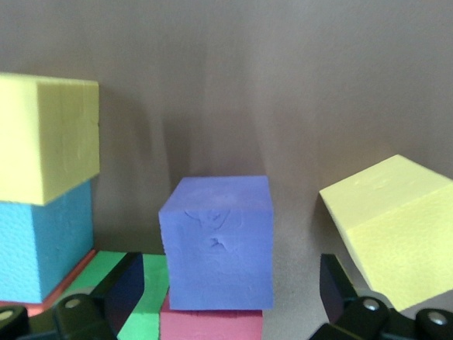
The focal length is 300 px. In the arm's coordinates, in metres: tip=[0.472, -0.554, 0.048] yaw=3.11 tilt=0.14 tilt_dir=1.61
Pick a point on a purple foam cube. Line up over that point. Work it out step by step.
Purple foam cube: at (218, 241)
Going straight down, the gripper lands at: (231, 270)
Error right in the image ≈ -0.005 m
Error up in the image ≈ 0.023 m
Image right, in the arm's axes = (cos(yaw), sin(yaw)) = (cos(3.11), sin(3.11)) = (-1.000, 0.032)
Image up, in the arm's axes = (-sin(yaw), cos(yaw)) = (-0.032, -1.000)
Move = error right * image right + error up * image up = -0.005 * (-1.000, 0.032) + 0.023 * (-0.032, -1.000) = (0.004, -0.023) m
Target = tip + move = (0.472, -0.554) + (0.004, -0.023) = (0.476, -0.577) m
Length of the move = sqrt(0.004^2 + (-0.023)^2) = 0.023 m
Lined up before moving (within 0.02 m)? 0.023 >= 0.02, so no
